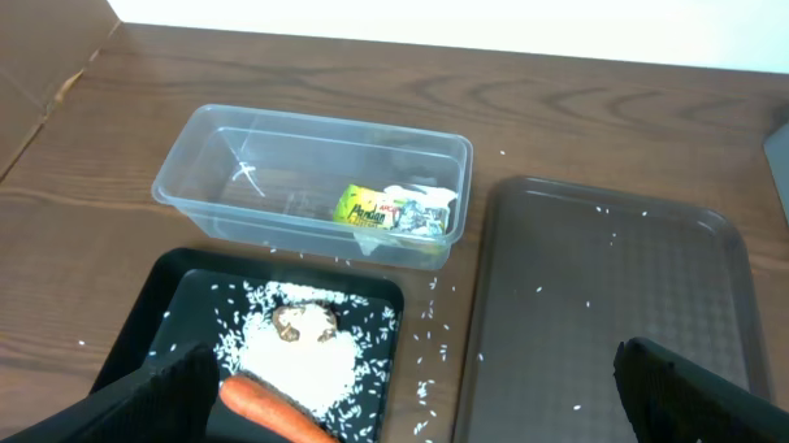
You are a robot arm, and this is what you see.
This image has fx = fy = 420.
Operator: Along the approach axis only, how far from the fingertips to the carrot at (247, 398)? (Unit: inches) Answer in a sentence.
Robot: Counting only the direction the gripper points, the carrot at (247, 398) is ahead of the jaw tips by 8.1 in.
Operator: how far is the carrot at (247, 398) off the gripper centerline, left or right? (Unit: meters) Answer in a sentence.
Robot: Measured sideways from the fingers, the position of the carrot at (247, 398) is 0.161 m left.
